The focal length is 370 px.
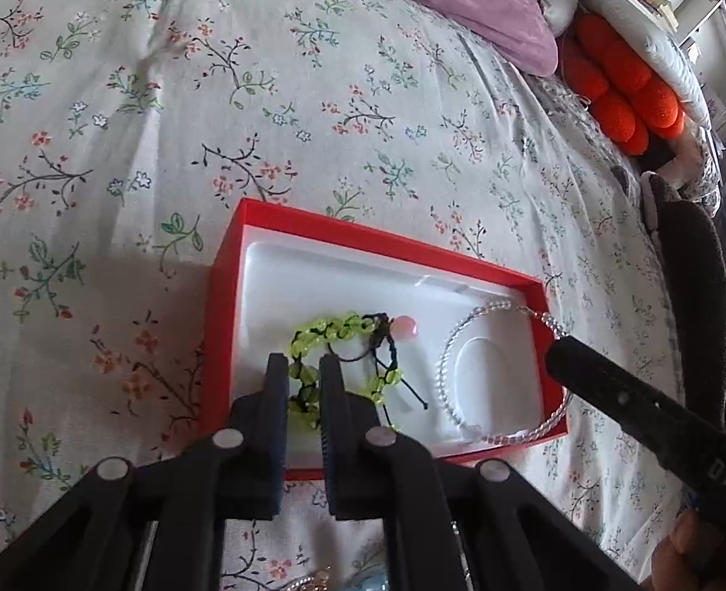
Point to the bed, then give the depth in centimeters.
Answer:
(74, 132), 13.1 centimeters

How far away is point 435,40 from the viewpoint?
1.026 feet

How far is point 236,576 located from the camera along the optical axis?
0.114 meters

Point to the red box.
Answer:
[220,328]

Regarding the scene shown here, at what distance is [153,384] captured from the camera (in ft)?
0.417

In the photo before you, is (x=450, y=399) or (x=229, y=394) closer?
(x=229, y=394)

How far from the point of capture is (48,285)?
11.1 centimetres

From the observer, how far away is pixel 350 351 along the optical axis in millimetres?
144

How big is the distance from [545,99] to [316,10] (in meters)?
0.487

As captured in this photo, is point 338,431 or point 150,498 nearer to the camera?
point 150,498

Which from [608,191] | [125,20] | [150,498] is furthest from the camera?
[608,191]

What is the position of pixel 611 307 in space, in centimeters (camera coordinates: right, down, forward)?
(30.1, 1.9, 37.7)

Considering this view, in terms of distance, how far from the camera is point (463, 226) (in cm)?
26.2

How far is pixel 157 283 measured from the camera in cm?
14.2

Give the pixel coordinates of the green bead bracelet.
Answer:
(315, 339)

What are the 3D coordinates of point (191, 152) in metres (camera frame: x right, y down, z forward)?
(-0.086, -0.073, 0.166)

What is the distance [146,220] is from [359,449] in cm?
13.6

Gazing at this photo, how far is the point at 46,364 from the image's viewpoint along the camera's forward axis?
0.333 ft

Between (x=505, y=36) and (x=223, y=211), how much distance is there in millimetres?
593

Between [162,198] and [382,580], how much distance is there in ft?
0.712
